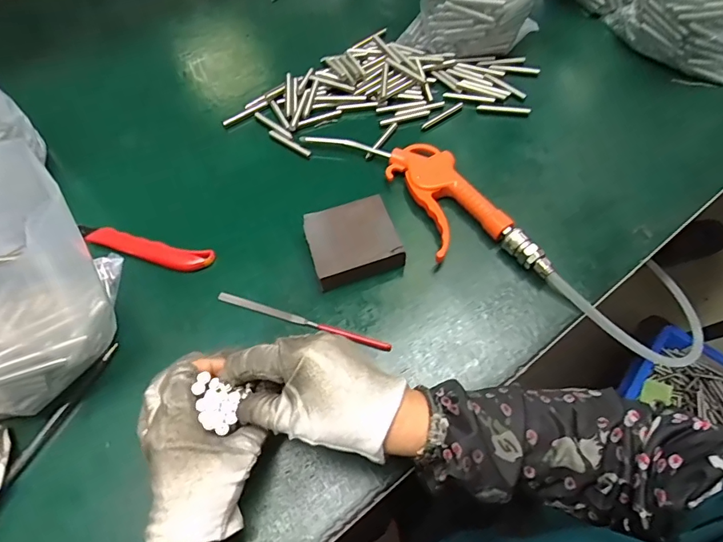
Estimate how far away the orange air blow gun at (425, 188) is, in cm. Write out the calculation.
Endpoints: (299, 137), (553, 271)
Physical span ≈ 28.3 cm
Apparent span = √((553 − 299)² + (271 − 137)²) = 287 px
Focal length ≈ 450 px
Depth = focal length × physical span / apparent span = 450 × 28.3 / 287 = 44.4 cm
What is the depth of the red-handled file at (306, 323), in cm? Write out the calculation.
Endpoints: (218, 295), (391, 349)
Physical span ≈ 15.7 cm
Apparent span = √((391 − 218)² + (349 − 295)²) = 181 px
Depth = focal length × physical span / apparent span = 450 × 15.7 / 181 = 39.0 cm
